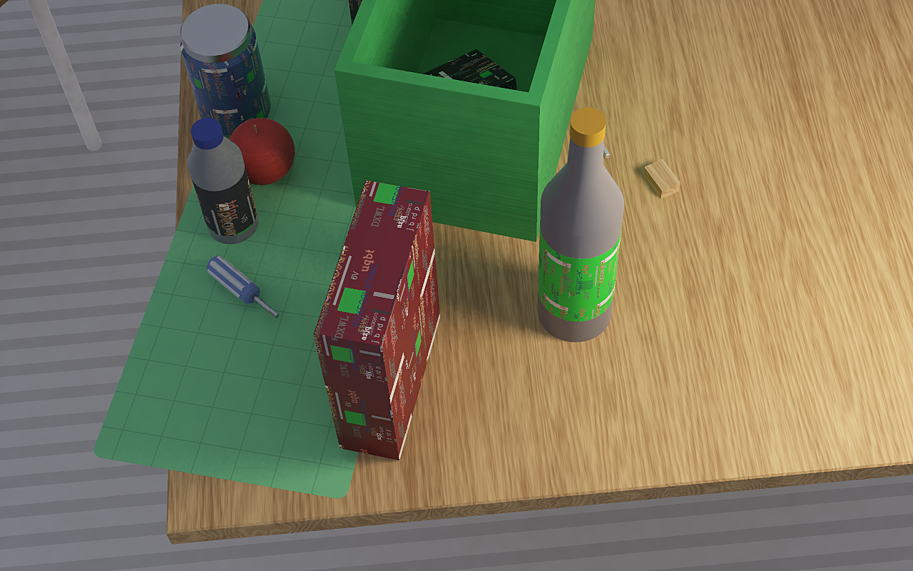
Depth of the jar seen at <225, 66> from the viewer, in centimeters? 146 cm
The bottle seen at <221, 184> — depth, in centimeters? 139 cm
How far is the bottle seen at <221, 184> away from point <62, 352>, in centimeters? 105 cm
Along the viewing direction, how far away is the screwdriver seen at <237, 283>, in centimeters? 142 cm
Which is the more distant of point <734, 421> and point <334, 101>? point <334, 101>
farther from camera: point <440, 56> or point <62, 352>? point <62, 352>
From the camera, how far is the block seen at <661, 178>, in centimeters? 148 cm
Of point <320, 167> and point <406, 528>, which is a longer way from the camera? point <406, 528>
